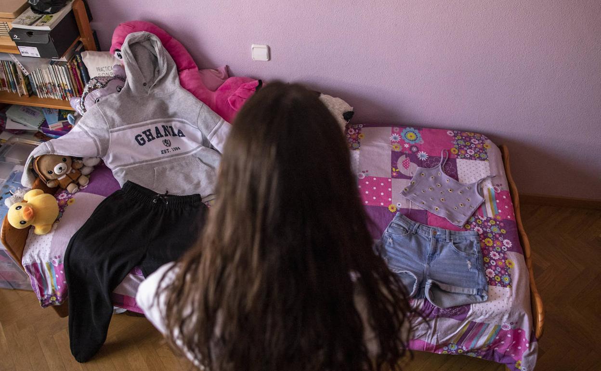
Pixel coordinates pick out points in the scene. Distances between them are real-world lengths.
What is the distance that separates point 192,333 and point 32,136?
1.91m

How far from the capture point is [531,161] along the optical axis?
215cm

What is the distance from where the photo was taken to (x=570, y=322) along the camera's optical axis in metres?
1.85

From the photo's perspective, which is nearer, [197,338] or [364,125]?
[197,338]

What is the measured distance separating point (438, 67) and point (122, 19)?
1405 millimetres

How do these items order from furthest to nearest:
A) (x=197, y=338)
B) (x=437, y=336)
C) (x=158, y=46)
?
(x=158, y=46)
(x=437, y=336)
(x=197, y=338)

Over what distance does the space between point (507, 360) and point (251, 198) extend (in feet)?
4.47

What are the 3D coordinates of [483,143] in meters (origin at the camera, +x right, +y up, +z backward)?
(0.82, 0.19, -1.99)

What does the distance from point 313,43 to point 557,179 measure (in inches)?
54.1

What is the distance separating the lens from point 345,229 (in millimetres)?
695

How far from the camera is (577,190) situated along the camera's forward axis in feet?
7.29

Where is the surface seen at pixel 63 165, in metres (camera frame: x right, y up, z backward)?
(-0.90, 0.08, -1.69)

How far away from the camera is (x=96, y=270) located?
1.54 m

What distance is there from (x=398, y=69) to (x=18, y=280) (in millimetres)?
1861

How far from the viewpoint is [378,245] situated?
62.9 inches

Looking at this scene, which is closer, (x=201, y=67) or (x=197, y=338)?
(x=197, y=338)

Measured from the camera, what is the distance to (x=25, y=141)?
7.13ft

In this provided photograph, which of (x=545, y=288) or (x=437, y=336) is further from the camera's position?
(x=545, y=288)

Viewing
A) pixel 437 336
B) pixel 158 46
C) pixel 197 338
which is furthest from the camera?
pixel 158 46

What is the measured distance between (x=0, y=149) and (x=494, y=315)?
2259 millimetres

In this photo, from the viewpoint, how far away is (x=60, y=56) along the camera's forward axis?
5.94 feet

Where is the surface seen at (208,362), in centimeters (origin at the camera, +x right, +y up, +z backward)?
(-16, -31, -77)

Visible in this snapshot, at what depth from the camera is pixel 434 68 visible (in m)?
1.90
